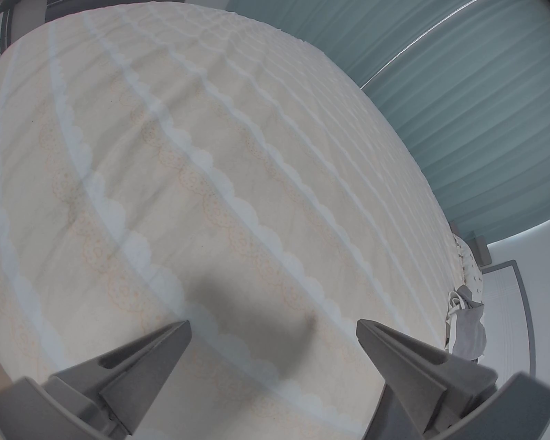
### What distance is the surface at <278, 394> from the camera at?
Looks like 0.092 m.

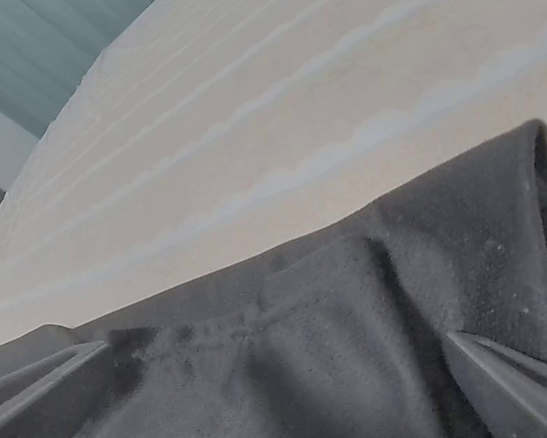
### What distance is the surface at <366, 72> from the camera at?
Looks like 0.166 m.

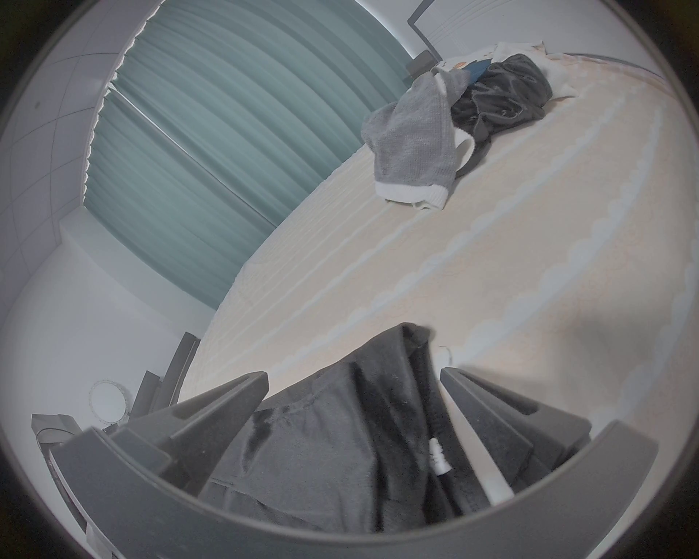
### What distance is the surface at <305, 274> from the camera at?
Looks like 0.341 m.

